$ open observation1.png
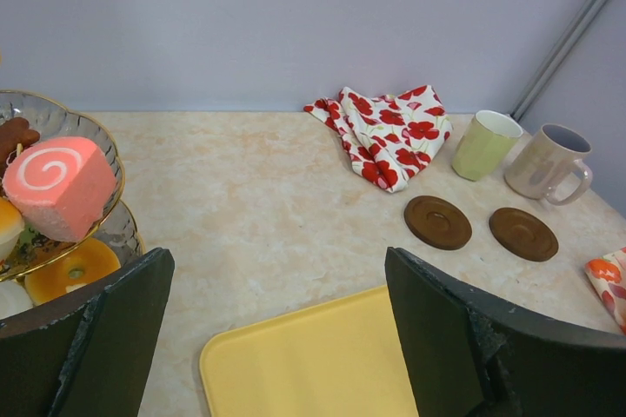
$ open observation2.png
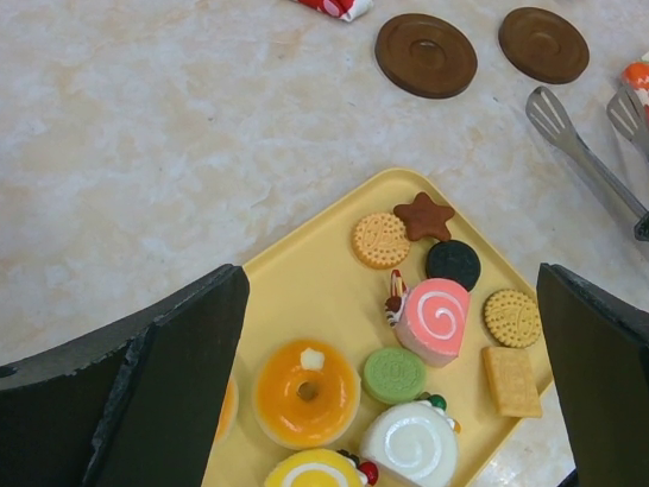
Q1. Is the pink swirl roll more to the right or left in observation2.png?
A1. right

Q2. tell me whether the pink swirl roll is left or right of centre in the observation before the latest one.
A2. left

